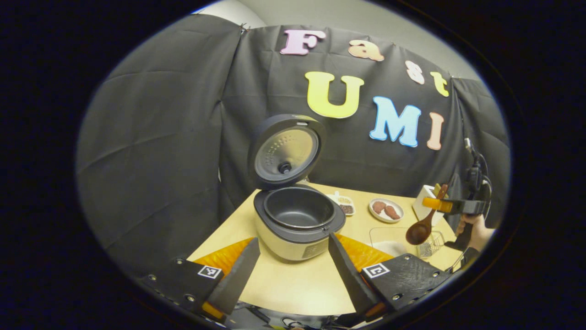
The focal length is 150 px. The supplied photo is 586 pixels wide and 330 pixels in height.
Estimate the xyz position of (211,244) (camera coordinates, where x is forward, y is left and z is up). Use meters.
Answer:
(0.412, 0.306, -0.322)

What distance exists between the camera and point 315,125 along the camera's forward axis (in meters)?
0.419

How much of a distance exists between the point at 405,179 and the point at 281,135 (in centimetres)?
106.7

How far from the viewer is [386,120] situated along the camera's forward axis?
774 millimetres

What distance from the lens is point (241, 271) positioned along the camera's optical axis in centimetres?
8.4

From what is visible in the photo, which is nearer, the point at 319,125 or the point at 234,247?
the point at 234,247

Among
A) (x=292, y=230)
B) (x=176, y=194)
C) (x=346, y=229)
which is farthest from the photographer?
(x=176, y=194)

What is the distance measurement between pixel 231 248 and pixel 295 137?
401mm

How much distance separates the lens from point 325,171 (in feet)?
3.229

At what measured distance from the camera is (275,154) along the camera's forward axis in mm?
470

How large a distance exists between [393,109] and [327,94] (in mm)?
469

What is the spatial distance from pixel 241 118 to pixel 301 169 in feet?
2.300

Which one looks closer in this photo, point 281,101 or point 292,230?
point 292,230

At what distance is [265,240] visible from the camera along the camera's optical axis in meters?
0.413

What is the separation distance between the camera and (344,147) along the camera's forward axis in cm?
90.1

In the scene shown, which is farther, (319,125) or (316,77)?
(316,77)

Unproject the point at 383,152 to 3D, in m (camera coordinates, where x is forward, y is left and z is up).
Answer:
(0.864, -0.621, 0.121)

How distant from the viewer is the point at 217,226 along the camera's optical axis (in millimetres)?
1016

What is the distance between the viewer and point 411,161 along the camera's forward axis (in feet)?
2.752

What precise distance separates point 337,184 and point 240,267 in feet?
3.251

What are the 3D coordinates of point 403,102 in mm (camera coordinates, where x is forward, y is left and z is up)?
(694, -759, 513)

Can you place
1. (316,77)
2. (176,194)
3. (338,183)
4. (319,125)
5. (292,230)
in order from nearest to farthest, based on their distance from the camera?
(292,230)
(319,125)
(176,194)
(316,77)
(338,183)

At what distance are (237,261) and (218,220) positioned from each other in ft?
3.877
